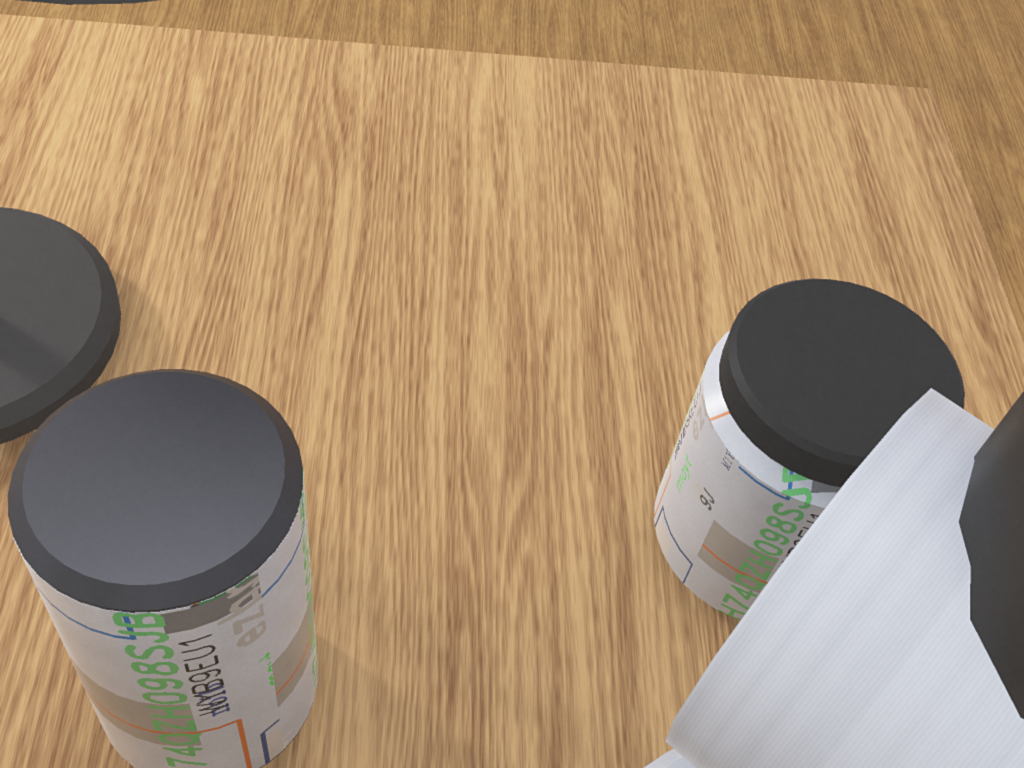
the jar @ (x=788, y=427) camera depth: 319 mm
point (x=751, y=437) vs point (x=258, y=568) closest: Point (x=258, y=568)
point (x=289, y=583) / the can @ (x=175, y=564) distance: 36 mm
the can @ (x=175, y=564) range from camera: 251 mm
point (x=289, y=583) depth (from camera): 280 mm
point (x=995, y=723)/point (x=33, y=465) closer to camera: Point (x=995, y=723)
